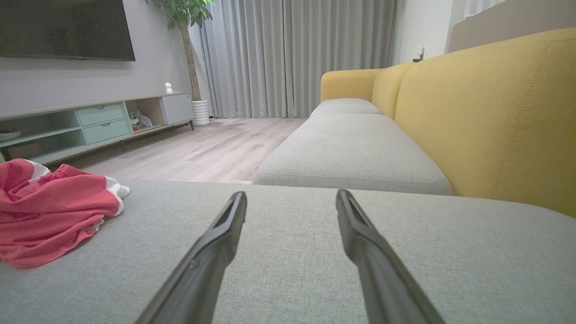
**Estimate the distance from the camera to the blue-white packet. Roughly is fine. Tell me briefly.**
I can't see the blue-white packet here.

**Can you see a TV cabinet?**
yes

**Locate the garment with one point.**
(50, 207)

